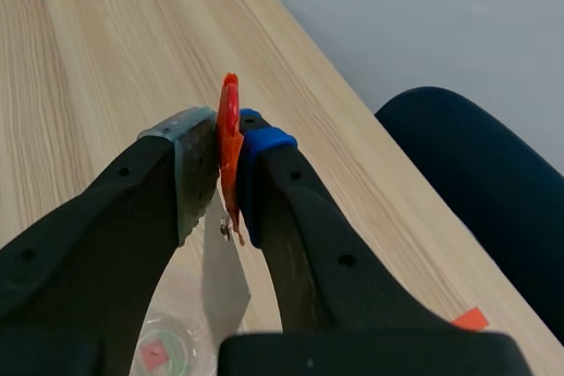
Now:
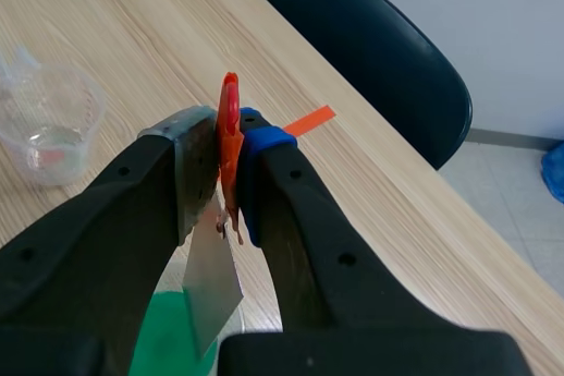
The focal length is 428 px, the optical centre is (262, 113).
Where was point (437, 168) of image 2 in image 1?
out of view
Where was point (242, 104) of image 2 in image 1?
hidden
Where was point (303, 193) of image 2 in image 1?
on the gripper
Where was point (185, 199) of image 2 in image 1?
on the gripper
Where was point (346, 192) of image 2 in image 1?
out of view
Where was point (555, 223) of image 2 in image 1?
out of view
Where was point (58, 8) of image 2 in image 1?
hidden
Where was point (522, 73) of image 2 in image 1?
out of view
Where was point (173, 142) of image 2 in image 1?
on the gripper
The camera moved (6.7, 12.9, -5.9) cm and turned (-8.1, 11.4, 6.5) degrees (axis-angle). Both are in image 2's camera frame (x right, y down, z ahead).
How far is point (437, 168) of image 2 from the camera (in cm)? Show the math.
In image 1: out of view, so can't triangulate
Depth by eye ≈ 56.8 cm
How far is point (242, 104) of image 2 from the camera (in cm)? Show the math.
In image 1: hidden, so can't triangulate
Depth by eye ≈ 53.6 cm
